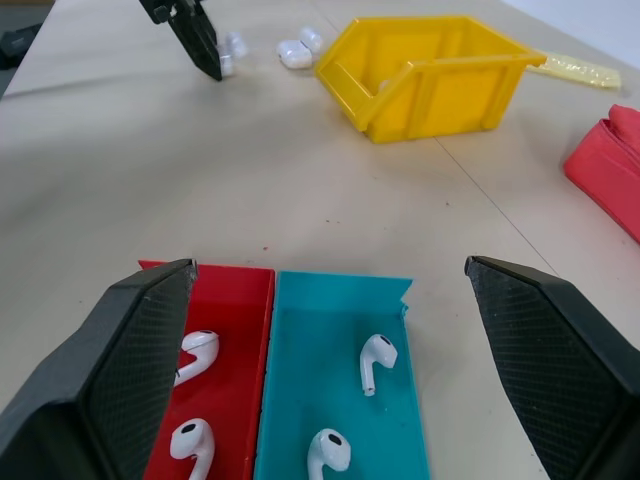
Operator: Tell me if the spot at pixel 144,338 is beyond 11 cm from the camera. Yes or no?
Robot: No.
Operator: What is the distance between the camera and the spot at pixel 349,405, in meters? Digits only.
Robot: 0.196
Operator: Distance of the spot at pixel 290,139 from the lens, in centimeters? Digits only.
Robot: 36.6
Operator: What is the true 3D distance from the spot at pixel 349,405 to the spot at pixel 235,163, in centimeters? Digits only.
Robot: 21.8
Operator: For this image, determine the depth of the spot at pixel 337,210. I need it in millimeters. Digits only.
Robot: 303
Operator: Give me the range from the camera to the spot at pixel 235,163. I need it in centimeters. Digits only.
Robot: 33.3
